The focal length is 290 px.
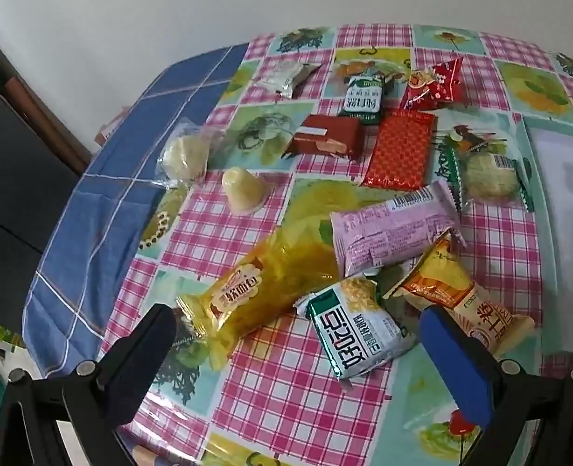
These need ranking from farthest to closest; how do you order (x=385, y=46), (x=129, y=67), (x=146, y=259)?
(x=129, y=67) → (x=385, y=46) → (x=146, y=259)

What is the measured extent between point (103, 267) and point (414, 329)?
14.22 inches

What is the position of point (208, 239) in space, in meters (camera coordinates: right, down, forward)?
(-0.080, 0.007, 0.288)

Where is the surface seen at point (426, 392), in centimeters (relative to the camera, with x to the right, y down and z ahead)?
(9.6, 11.2, 16.1)

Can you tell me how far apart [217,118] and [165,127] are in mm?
116

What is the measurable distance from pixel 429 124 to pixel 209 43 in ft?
1.746

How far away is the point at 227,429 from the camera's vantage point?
0.186 m

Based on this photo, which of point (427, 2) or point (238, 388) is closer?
point (238, 388)

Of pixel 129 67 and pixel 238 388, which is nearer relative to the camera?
pixel 238 388

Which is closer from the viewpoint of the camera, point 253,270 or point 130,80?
point 253,270

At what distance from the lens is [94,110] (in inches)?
34.12

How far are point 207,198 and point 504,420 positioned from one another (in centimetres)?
32.2

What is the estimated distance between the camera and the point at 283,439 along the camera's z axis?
0.561 feet

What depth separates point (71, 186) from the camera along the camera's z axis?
1.125 m

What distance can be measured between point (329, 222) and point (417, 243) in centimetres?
8.6

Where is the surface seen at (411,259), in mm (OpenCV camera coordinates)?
(100, 22, 215)

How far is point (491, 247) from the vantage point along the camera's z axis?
19.5 cm

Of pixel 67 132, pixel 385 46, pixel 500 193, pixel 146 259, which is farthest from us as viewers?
pixel 67 132

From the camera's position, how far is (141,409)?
8.42 inches

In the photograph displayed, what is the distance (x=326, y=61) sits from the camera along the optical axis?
0.375 m

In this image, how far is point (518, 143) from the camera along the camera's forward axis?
0.731ft

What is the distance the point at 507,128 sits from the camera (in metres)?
0.238

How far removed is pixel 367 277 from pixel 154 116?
1.619 feet
